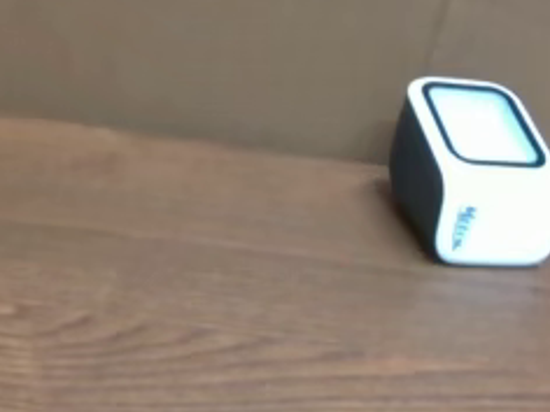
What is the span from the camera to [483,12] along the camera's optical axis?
0.602 m

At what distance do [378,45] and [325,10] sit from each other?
5.1 centimetres

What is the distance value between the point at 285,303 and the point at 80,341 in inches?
4.90

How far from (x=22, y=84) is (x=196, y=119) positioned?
0.148 meters

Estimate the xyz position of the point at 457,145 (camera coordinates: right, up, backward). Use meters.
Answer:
(0.118, 0.039, -0.516)

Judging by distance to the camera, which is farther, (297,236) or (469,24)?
(469,24)

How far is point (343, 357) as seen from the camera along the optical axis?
16.04 inches

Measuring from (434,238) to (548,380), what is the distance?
0.121 m

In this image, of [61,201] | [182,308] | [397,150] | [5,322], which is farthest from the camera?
[397,150]

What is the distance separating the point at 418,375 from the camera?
1.331ft

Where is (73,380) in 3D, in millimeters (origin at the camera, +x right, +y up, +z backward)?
(-96, -83, -349)

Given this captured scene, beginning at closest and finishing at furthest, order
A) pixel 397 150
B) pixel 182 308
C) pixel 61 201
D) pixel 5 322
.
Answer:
pixel 5 322 → pixel 182 308 → pixel 61 201 → pixel 397 150

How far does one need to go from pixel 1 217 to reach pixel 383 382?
0.255 m

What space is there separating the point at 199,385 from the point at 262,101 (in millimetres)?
317

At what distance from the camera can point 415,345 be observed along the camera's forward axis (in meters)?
0.429

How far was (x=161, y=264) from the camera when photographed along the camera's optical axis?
17.84 inches

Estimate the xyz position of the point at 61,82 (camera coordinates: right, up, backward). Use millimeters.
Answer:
(-177, 102, -617)

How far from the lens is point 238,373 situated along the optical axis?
379 mm

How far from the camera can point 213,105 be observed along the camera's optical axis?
0.630m

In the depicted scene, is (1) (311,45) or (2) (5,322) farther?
(1) (311,45)

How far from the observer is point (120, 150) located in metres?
0.588

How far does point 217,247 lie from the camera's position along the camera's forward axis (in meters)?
0.482

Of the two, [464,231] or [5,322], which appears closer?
[5,322]
